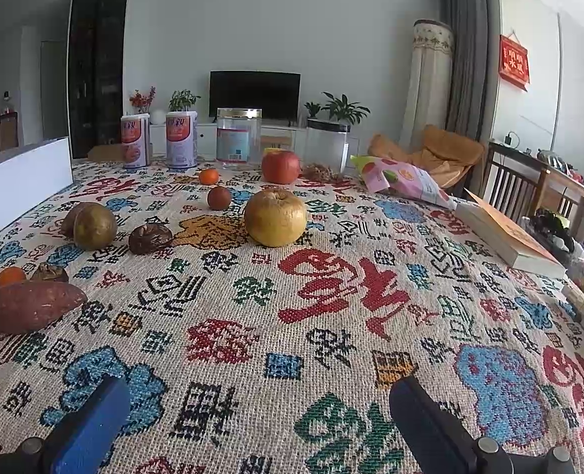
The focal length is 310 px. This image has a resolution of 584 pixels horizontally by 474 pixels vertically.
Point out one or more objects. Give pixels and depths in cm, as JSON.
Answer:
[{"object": "table", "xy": [353, 296], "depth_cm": 25.6}]

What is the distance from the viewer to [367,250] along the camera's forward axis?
33.1 cm

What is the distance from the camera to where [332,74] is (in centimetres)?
272.0

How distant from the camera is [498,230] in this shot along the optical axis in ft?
1.35

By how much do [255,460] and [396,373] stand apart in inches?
4.31

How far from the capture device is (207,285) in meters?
0.24

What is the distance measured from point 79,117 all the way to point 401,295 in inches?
151.76

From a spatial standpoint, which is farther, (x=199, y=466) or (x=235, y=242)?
(x=235, y=242)

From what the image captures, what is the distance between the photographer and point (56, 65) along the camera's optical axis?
290.5 cm

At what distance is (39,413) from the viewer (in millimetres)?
108

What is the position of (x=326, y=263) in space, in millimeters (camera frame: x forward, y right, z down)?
(302, 34, 26)

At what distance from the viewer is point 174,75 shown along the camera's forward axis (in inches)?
108.15

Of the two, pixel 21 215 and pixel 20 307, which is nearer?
pixel 20 307

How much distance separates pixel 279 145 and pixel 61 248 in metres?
2.58

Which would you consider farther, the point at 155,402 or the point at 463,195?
the point at 463,195

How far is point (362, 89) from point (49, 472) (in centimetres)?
321.7

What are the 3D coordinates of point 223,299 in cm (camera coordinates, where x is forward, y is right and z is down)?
(23.0, -5.3, 4.8)

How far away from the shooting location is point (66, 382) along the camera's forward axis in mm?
133
